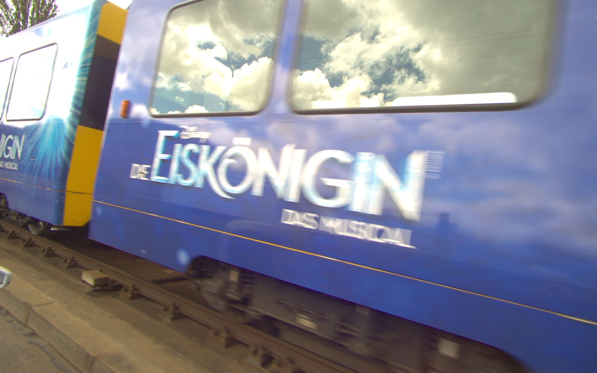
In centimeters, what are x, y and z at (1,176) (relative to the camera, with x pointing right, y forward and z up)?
(-476, 488, 28)

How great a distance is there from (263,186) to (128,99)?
2113 mm

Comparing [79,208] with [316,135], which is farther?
[79,208]

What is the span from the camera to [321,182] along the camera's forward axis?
2012 mm

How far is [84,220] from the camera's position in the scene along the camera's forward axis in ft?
11.6

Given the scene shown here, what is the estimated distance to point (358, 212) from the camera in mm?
1889

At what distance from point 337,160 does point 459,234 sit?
84 cm

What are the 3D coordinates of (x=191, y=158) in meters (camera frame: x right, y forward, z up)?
(-0.94, 2.67, 0.30)

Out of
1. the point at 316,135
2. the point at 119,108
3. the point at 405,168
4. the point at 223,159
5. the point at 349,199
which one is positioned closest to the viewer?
the point at 405,168

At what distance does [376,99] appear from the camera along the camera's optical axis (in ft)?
6.13

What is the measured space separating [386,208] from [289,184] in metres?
0.71

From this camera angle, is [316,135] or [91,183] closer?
[316,135]

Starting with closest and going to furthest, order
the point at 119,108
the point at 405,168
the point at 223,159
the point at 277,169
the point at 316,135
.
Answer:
the point at 405,168
the point at 316,135
the point at 277,169
the point at 223,159
the point at 119,108

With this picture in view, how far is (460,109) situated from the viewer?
1.60 metres

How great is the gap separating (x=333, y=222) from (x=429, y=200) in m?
0.58

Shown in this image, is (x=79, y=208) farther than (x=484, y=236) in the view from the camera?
Yes

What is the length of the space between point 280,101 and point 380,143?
3.48 feet

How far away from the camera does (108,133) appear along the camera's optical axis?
3417mm

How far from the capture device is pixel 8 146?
4.92 m

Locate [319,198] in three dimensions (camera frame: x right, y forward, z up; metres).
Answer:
(0.13, 2.03, -0.02)

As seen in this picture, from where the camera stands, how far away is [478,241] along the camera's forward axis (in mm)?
1478

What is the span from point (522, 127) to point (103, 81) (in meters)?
4.10

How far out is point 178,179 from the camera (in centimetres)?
272
